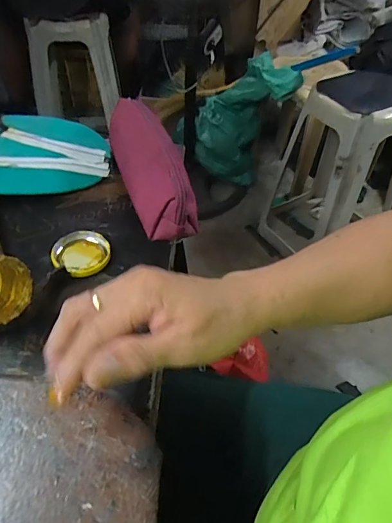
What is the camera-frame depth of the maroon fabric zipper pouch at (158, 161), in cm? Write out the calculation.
Edges: (126, 98), (178, 239)
True size across the line of sight ≈ 18.0 cm
Size in the image = √((178 - 126)² + (239 - 98)²) = 150 px
Focal length ≈ 410 px
Depth = focal length · true size / size in the image = 410 · 18.0 / 150 = 49.2 cm
